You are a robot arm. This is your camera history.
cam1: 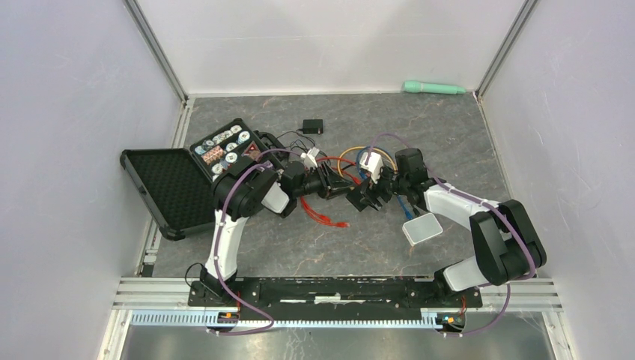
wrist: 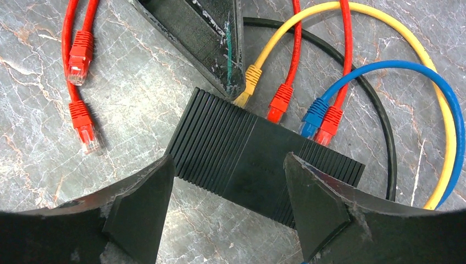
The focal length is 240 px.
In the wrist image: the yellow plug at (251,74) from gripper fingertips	7.5 centimetres.
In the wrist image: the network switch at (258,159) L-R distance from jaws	Right: 2.1 centimetres.
